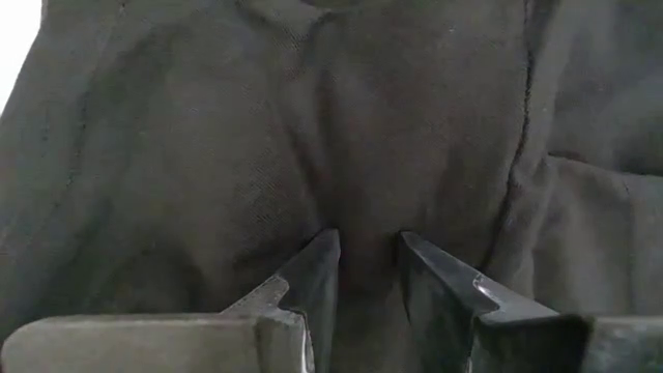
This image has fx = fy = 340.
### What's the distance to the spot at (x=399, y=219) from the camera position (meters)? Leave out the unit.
0.11

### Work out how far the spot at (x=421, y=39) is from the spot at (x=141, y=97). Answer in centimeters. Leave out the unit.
9

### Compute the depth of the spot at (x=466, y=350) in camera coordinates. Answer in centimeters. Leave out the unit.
6

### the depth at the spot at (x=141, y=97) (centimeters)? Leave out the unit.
10

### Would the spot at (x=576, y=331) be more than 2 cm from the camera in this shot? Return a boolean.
True

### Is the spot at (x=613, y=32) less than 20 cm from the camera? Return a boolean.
True

